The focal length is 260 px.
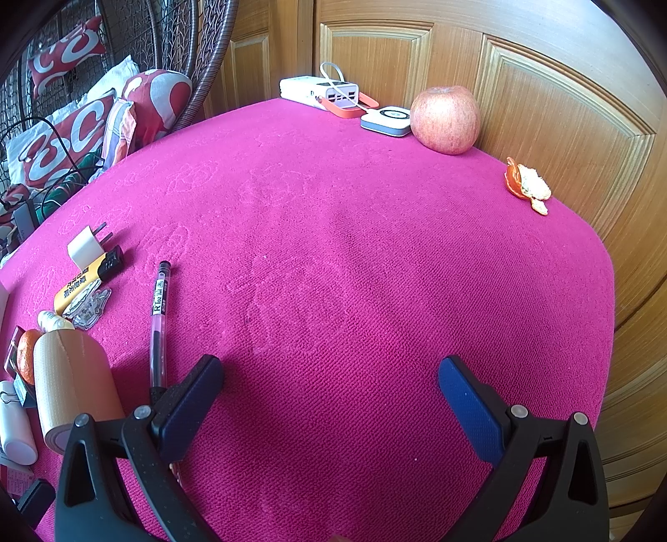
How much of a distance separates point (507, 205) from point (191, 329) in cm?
26.6

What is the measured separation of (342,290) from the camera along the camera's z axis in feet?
0.448

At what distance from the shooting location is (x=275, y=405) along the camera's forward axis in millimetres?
101

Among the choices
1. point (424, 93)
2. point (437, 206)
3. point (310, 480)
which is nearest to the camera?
point (310, 480)

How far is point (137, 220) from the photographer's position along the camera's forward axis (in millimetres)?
178

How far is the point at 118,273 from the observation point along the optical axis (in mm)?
142

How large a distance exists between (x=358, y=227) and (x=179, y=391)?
13.8 cm

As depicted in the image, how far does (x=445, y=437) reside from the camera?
0.090m

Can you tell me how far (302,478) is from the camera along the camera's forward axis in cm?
8.1

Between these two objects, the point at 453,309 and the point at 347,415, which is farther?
the point at 453,309

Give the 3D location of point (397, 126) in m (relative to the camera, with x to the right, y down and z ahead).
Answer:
(0.078, -0.182, 0.254)

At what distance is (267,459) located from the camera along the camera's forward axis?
8.6cm

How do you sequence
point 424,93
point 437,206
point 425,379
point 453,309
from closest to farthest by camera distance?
point 425,379, point 453,309, point 437,206, point 424,93

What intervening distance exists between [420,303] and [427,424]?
0.206 feet

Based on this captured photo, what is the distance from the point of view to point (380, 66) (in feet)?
0.973

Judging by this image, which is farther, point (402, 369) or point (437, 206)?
point (437, 206)

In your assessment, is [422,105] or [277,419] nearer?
[277,419]

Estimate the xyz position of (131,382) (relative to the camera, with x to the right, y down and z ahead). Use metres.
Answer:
(-0.108, 0.054, 0.099)

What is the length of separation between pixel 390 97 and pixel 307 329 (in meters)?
0.391

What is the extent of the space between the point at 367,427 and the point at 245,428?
5.3 centimetres

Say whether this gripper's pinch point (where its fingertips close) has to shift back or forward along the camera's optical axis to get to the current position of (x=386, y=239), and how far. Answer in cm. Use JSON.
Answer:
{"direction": "forward", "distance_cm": 3.1}

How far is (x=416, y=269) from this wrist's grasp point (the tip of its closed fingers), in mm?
68

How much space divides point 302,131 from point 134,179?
0.218m

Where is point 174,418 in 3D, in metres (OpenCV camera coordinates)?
(-0.050, 0.043, 0.062)

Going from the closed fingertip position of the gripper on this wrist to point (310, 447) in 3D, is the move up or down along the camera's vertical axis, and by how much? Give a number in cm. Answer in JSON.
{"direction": "down", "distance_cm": 3.2}

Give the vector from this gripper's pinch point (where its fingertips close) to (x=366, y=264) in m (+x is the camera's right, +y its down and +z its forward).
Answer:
(0.019, -0.046, 0.017)

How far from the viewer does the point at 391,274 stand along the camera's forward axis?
143 mm
